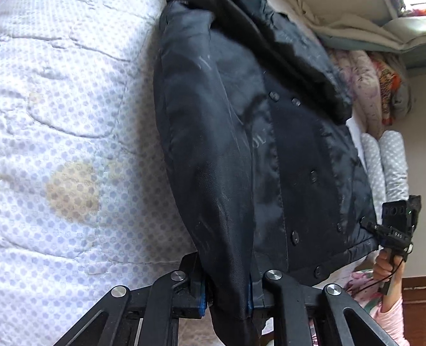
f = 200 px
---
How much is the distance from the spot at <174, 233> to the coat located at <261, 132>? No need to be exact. ~123 mm
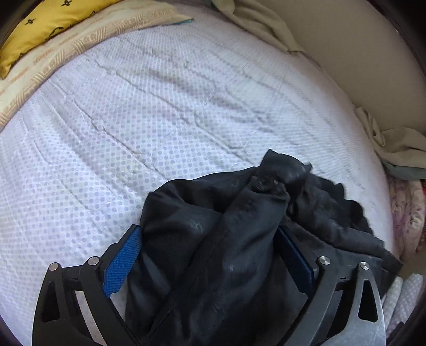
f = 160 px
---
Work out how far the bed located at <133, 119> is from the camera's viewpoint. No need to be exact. ~159 mm
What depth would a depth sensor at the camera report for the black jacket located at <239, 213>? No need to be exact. ~97 mm
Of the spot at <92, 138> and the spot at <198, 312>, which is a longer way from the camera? the spot at <92, 138>
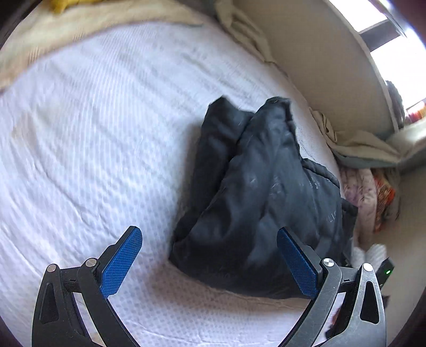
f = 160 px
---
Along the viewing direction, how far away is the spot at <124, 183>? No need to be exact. ~134 mm
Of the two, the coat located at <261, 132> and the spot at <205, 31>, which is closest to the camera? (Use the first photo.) the spot at <205, 31>
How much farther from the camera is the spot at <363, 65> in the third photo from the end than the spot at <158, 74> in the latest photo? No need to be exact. 373 mm
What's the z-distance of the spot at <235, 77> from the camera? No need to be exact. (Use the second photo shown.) ~219 mm
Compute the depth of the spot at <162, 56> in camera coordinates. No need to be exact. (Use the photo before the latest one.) ~199 mm
